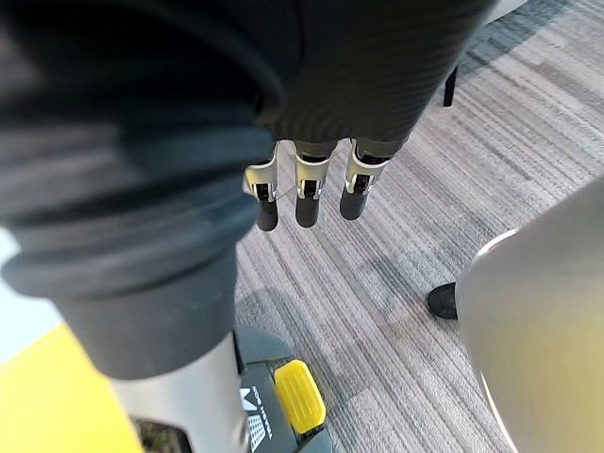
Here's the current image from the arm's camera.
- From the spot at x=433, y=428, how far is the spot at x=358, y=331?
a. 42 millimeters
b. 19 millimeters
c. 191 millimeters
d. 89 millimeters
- c
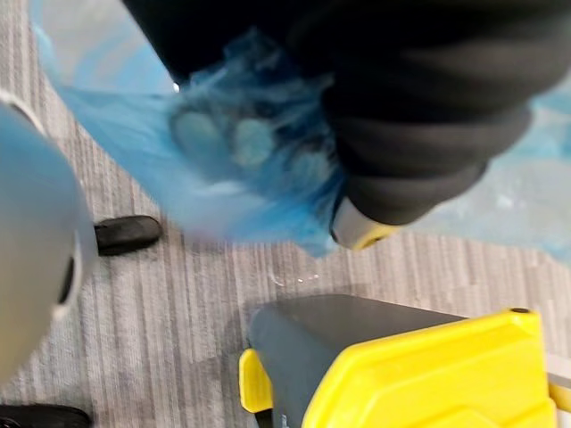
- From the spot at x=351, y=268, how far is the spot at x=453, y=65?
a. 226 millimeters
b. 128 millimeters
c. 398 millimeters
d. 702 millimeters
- d
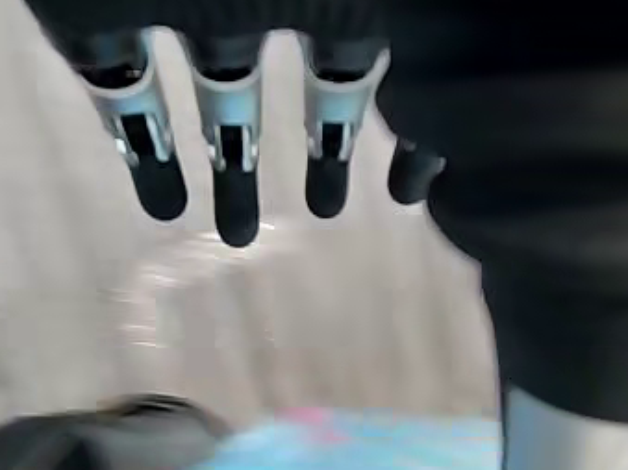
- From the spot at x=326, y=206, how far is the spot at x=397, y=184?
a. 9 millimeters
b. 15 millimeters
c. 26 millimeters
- c
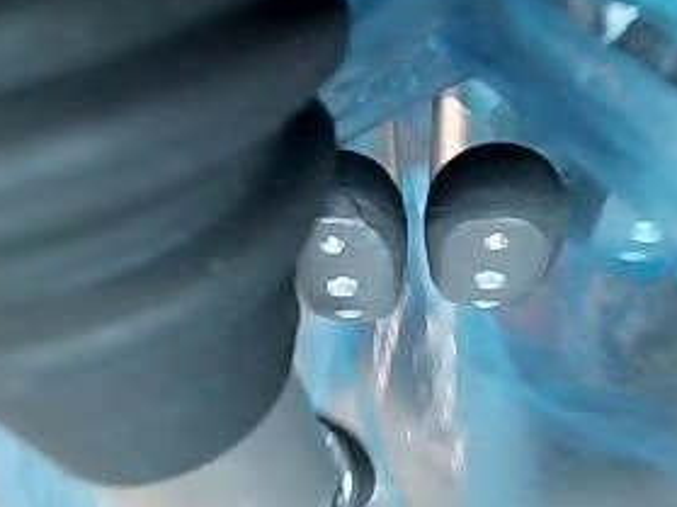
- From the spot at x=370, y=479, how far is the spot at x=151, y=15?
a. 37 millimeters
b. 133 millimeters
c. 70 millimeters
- b
